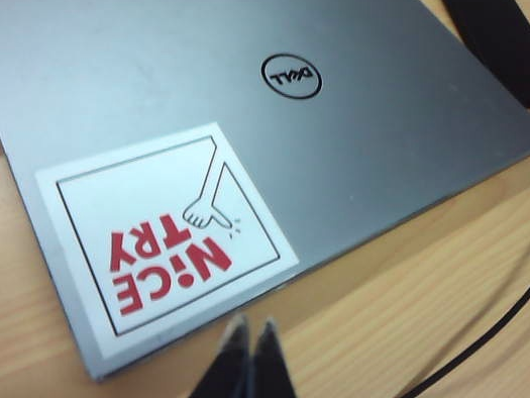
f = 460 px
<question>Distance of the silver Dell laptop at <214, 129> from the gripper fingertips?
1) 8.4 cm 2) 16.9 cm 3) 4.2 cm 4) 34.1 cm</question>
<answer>2</answer>
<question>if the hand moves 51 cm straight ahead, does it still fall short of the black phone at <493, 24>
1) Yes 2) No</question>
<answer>2</answer>
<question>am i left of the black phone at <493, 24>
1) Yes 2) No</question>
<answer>1</answer>
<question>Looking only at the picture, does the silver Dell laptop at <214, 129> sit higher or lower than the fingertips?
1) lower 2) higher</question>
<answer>2</answer>
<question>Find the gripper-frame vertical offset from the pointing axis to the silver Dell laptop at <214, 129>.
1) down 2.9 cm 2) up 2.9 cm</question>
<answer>1</answer>
